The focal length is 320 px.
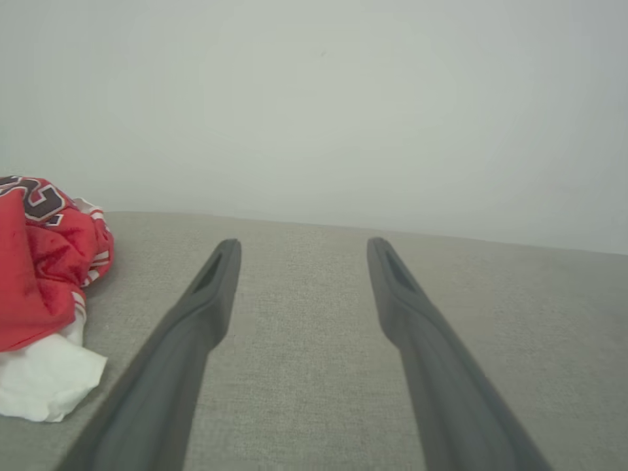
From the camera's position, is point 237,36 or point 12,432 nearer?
point 12,432

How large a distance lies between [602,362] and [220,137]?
637 mm

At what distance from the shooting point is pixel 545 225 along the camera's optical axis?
706mm

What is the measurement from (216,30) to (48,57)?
31.0 centimetres

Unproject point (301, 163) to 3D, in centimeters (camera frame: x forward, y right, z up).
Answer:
(63.5, -2.7, 14.5)

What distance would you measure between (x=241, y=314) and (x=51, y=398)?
0.483ft

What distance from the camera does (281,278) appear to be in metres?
0.36

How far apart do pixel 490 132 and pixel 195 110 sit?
1.870 ft

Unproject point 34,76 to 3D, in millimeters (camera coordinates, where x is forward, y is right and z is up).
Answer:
(553, -513, 291)

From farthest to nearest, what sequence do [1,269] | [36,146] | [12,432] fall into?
[36,146], [1,269], [12,432]

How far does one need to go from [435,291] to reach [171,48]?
57.9cm

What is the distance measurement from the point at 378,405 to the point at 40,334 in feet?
0.83

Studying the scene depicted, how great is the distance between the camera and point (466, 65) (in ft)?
1.84

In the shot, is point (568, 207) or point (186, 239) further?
point (568, 207)

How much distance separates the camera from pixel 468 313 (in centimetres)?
33.7

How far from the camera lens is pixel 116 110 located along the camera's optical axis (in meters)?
0.58

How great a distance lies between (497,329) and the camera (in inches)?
12.63

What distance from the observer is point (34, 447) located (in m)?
0.19

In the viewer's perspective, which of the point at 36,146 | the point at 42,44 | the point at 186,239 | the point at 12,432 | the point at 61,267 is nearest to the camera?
the point at 12,432

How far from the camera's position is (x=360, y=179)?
0.65 metres

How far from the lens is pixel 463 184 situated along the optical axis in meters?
0.66

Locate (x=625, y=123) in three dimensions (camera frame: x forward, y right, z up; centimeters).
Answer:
(60.7, 63.1, 22.6)

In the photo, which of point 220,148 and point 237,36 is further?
point 220,148
